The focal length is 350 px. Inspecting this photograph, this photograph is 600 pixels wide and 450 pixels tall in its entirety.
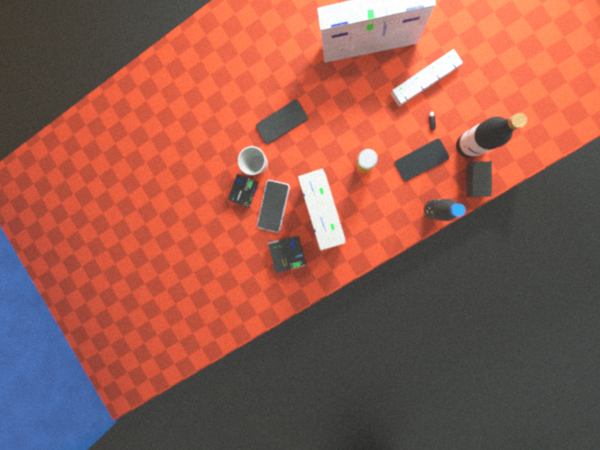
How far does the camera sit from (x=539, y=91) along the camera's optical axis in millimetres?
1021

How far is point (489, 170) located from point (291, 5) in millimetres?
775

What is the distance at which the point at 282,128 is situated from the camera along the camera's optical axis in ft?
3.630

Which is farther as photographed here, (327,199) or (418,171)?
(418,171)

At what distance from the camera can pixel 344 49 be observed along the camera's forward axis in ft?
3.346

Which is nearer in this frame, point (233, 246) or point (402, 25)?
point (402, 25)

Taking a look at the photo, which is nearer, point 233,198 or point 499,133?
point 499,133

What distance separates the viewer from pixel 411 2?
0.857m

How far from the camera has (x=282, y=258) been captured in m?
1.100

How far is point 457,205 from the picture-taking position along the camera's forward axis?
84.3 cm

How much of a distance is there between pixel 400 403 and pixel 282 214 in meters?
1.411

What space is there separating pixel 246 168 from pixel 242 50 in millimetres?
384

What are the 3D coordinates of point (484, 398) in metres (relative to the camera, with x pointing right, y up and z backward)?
(0.958, -0.904, -1.870)

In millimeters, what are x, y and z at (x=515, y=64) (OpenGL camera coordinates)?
(620, 462, -1025)

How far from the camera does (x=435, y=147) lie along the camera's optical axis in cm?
105.5

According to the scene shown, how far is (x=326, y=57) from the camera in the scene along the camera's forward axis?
1052 millimetres

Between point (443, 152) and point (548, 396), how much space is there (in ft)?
5.183
